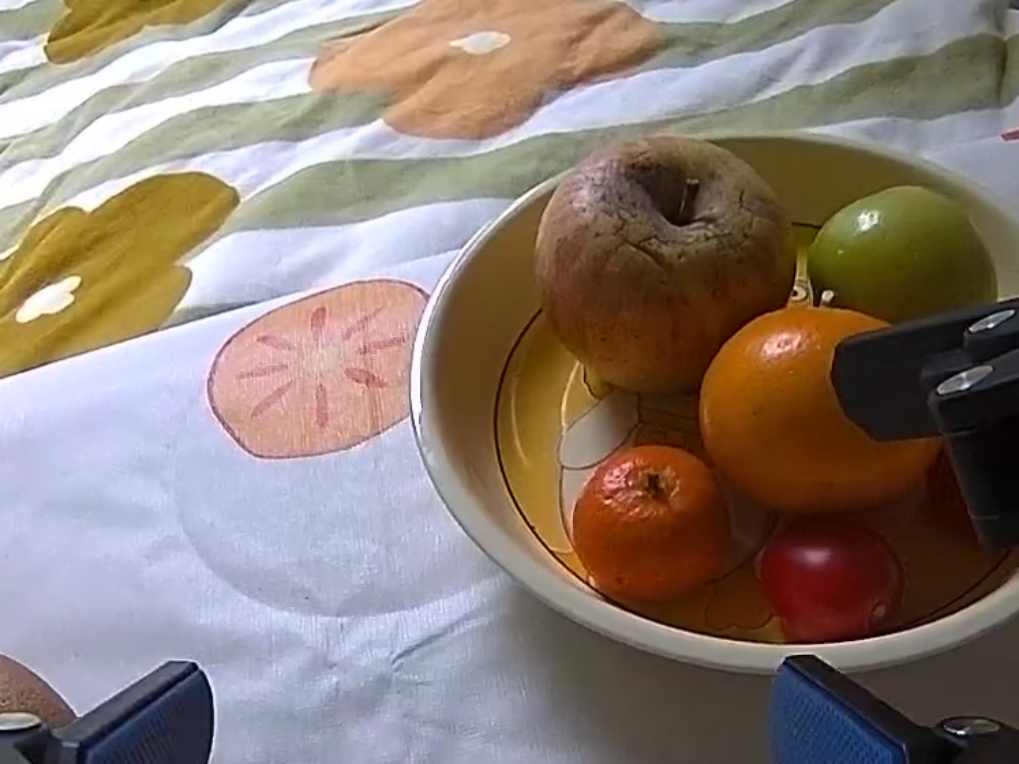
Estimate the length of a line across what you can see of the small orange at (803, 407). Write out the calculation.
Actual span ≈ 5.1 cm
Edge pixels: (759, 316), (853, 509)
Span in the image = √((853 − 759)² + (509 − 316)²) = 215 px
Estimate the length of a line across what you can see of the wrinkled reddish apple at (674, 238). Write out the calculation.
Actual span ≈ 7.1 cm
Edge pixels: (564, 344), (750, 167)
Span in the image = √((750 − 564)² + (344 − 167)²) = 257 px
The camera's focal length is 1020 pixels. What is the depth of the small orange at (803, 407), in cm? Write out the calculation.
Distance = focal length × actual span / span in the image = 1020 × 5.1 / 215 = 24.2 cm
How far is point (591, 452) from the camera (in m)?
0.286
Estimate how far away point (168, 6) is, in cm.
99.4
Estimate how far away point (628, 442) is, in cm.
28.5
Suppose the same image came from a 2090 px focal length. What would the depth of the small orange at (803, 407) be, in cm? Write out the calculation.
Distance = focal length × actual span / span in the image = 2090 × 5.1 / 215 = 49.6 cm
